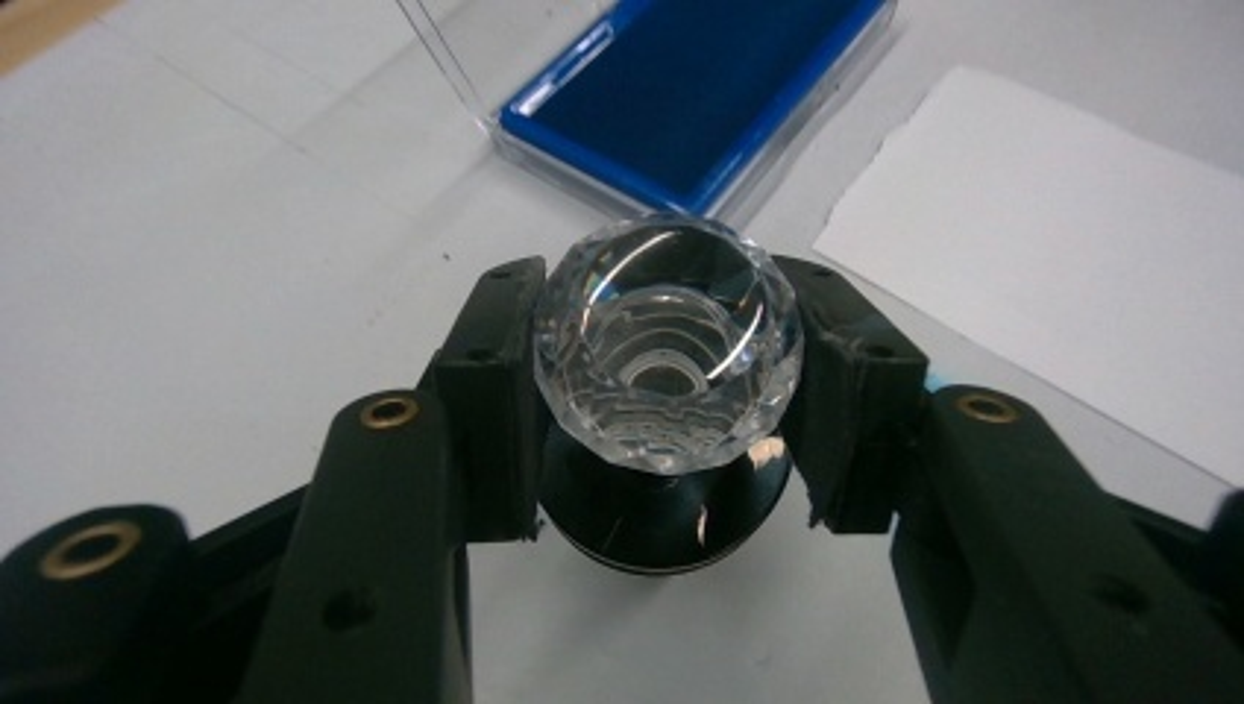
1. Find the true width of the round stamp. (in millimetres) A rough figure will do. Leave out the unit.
37
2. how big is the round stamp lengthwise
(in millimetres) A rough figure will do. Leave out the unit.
63
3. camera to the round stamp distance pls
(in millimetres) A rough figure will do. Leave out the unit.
101
